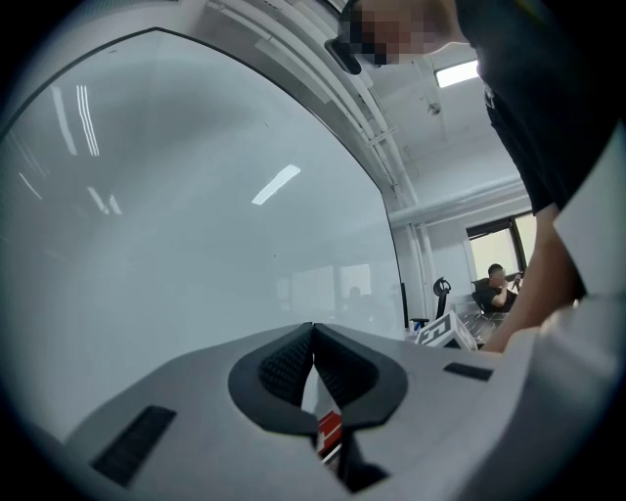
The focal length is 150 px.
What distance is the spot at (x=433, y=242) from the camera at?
189.4cm from the camera.
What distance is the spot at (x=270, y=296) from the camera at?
17.3cm from the camera.
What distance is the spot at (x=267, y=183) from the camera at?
20.8cm from the camera.
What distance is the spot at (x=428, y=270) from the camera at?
177.7cm from the camera.
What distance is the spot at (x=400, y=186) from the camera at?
213.5cm from the camera.
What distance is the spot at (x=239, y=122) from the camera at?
18.4cm from the camera.
